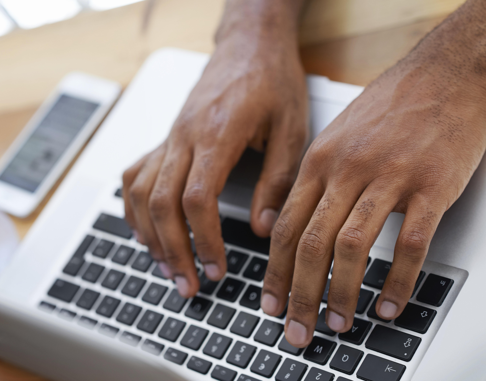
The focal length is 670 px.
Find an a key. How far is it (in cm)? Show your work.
Position in the image: (392, 342)
Opposite edges: (368, 337), (416, 348)
Apparent size = sqrt((416 - 368)^2 + (348 - 337)^2) = 49 px
Physical size: about 2.7 cm
Distance = focal length * physical size / apparent size = 670 * 2.7 / 49 = 36.9 cm
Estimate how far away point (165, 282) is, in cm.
45.3
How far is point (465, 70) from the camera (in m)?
0.404
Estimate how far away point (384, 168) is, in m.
0.380
